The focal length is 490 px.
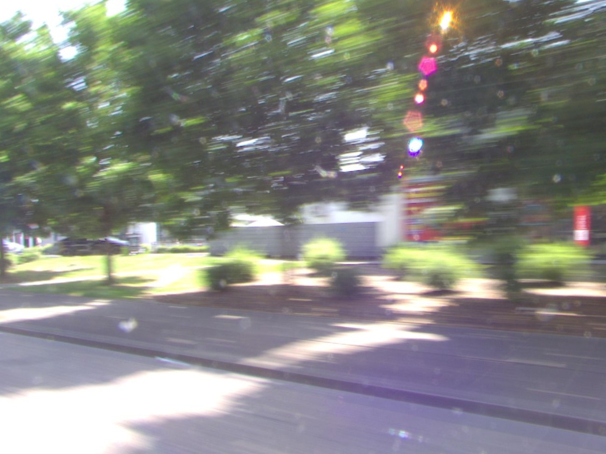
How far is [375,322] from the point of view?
8.43 m

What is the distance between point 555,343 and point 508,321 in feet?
4.88

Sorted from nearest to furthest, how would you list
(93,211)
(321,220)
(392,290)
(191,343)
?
(191,343), (392,290), (93,211), (321,220)

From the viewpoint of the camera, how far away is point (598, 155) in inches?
192

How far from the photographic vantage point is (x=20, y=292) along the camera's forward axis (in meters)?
15.7

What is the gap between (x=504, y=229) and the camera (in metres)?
9.71

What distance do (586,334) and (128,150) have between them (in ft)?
32.3

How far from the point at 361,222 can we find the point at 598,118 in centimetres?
1913

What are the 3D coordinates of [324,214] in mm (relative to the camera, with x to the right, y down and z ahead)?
(1169, -616, 25078)

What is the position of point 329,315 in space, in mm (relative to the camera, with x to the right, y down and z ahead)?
(535, 1659, 9510)

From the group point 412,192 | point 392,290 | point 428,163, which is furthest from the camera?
point 412,192

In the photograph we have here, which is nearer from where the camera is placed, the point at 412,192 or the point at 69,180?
the point at 69,180

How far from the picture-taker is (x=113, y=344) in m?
8.16

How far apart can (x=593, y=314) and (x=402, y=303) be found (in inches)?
146

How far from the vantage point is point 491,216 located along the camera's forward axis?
30.7 feet

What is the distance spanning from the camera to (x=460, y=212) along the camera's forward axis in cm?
924

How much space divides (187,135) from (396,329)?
6.46 meters

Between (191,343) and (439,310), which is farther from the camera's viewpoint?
(439,310)

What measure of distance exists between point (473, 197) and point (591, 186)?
11.8 feet

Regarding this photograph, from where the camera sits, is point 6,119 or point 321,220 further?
point 321,220

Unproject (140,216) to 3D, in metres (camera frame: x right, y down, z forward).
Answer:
(-4.68, -0.27, 15.22)

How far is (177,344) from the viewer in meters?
7.62

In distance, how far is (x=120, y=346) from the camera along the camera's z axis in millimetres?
8014
